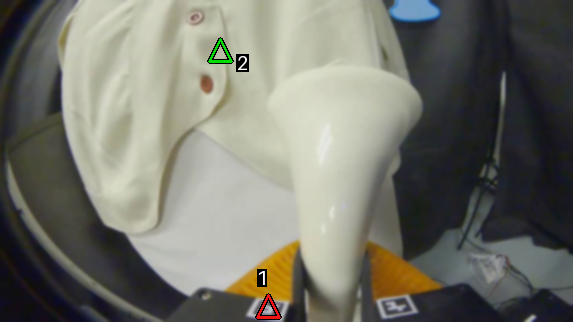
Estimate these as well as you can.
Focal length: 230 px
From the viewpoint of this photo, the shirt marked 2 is 157 millimeters away.
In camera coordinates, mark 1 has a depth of 68 millimeters.
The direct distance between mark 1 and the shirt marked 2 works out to 191 millimeters.
